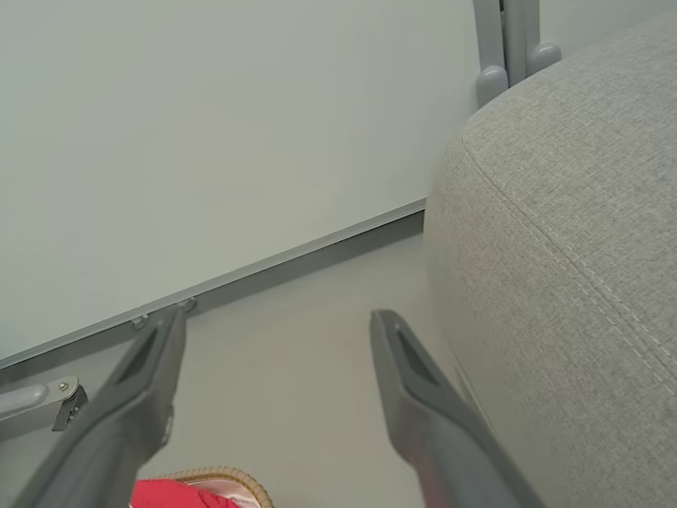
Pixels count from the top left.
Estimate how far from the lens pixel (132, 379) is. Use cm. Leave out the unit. 8.1
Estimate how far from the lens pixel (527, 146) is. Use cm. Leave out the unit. 32.6
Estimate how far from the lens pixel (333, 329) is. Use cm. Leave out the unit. 70.5
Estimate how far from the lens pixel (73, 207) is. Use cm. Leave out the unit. 62.5
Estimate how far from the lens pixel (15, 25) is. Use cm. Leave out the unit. 48.1
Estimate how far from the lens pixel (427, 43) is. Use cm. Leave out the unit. 61.0
